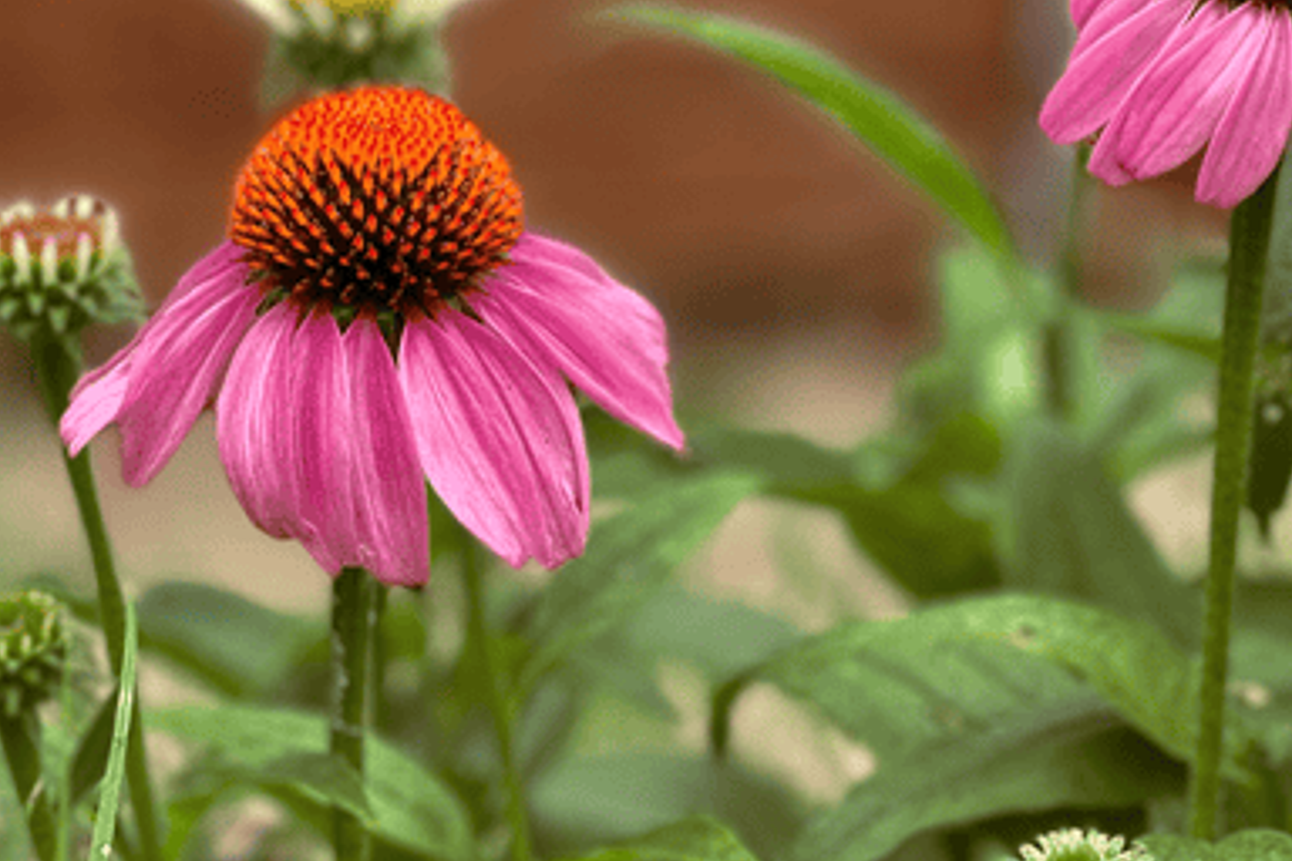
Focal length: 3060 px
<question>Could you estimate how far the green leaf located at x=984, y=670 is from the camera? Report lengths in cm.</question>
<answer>About 52.6 centimetres</answer>
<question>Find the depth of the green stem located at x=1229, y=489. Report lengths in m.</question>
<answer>About 0.435 metres</answer>
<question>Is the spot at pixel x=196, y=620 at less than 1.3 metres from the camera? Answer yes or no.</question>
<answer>Yes</answer>
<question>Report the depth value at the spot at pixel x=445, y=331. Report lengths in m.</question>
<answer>About 0.416 metres</answer>
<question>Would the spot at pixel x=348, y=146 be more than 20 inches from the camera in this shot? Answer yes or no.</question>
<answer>No</answer>
